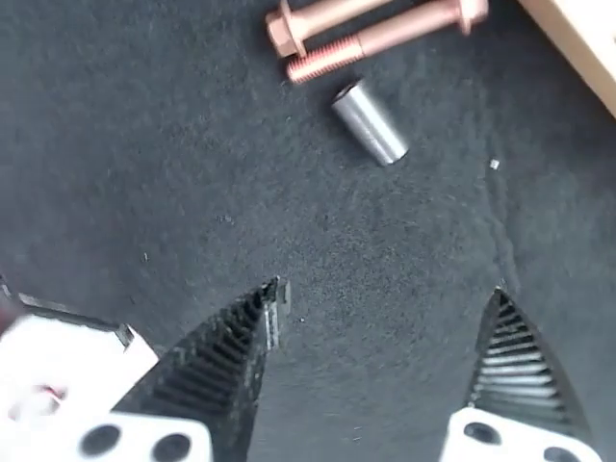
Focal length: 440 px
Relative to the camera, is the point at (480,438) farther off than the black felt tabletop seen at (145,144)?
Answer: no
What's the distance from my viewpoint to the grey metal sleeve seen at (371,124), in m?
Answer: 0.193
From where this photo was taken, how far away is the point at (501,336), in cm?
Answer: 11.0
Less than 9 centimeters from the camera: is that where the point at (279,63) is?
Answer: no
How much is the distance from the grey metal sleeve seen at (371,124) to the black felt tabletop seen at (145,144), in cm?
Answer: 10.3
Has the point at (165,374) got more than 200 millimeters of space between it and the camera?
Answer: no
